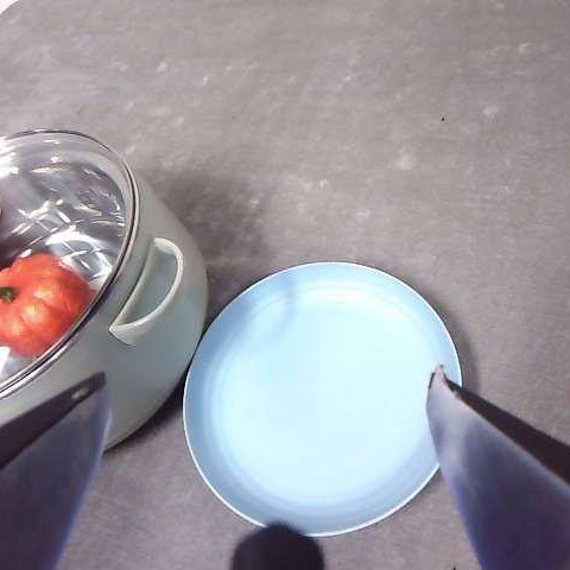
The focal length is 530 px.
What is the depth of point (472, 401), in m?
0.112
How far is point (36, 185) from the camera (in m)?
0.454
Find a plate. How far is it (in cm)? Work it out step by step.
Pixel: (320, 398)
Endpoints: (285, 521), (355, 264)
Size in pixels = √((355 - 285)² + (521 - 264)²) = 266 px
Real size ≈ 19.1 cm
Depth = focal length × real size / size in pixels = 530 × 19.1 / 266 = 38.1 cm
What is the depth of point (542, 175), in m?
0.430
